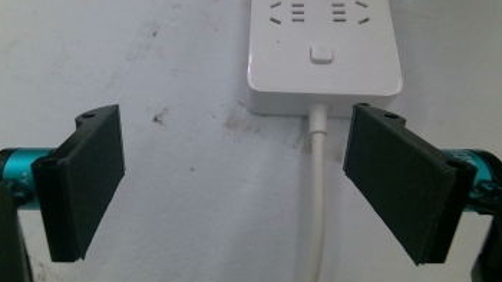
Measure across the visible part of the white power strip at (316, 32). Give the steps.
Actual size ≈ 8.5 cm
Endpoints: (250, 32), (392, 32)
Size in pixels = 392 - 250 = 142 px
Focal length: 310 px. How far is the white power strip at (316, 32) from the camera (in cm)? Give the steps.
Distance from the camera = focal length · actual size / size in pixels = 310 · 8.5 / 142 = 18.6 cm
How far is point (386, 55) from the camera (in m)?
0.18
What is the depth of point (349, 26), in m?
0.19
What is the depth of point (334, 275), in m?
0.16
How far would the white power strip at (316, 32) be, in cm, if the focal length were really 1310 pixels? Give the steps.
Distance from the camera = focal length · actual size / size in pixels = 1310 · 8.5 / 142 = 78.4 cm
